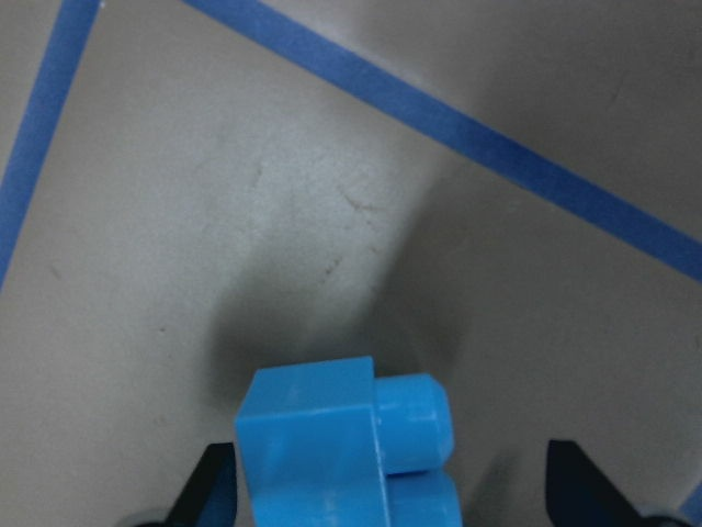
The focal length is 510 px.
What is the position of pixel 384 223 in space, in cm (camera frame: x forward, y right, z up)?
(15.0, 0.9, 1.2)

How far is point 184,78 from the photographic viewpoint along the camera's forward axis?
14.2cm

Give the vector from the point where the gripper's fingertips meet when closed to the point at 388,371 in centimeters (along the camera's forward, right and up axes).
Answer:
(0.3, -0.1, 2.3)

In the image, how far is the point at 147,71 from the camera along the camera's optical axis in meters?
0.142

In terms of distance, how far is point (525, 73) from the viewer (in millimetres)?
138

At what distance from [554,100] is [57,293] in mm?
159

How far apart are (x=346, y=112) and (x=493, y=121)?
41 mm

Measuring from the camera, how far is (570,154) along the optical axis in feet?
0.470

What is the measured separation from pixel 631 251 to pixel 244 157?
117mm

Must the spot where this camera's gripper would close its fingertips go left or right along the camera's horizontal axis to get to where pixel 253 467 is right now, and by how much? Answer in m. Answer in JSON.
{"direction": "left", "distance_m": 0.039}

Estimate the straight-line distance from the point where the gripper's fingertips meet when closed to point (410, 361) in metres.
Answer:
0.028

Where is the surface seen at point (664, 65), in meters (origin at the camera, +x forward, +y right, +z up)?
(0.136, 0.083, 0.054)

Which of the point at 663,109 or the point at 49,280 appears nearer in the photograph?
the point at 663,109

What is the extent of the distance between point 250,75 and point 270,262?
5.4cm

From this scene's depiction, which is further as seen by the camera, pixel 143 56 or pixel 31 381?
pixel 31 381

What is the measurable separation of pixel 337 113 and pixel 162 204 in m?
0.058

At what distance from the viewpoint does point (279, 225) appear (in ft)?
0.498

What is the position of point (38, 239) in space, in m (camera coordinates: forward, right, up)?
(0.156, -0.097, 0.008)

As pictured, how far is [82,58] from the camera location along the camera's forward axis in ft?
0.464

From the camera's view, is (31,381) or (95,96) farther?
(31,381)

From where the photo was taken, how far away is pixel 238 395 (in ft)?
0.548

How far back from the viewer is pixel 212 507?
0.123 metres

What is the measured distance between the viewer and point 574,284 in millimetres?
153

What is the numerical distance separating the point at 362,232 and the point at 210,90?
0.059 m

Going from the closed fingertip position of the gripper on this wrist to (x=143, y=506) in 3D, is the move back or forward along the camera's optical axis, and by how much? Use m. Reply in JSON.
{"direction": "forward", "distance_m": 0.020}
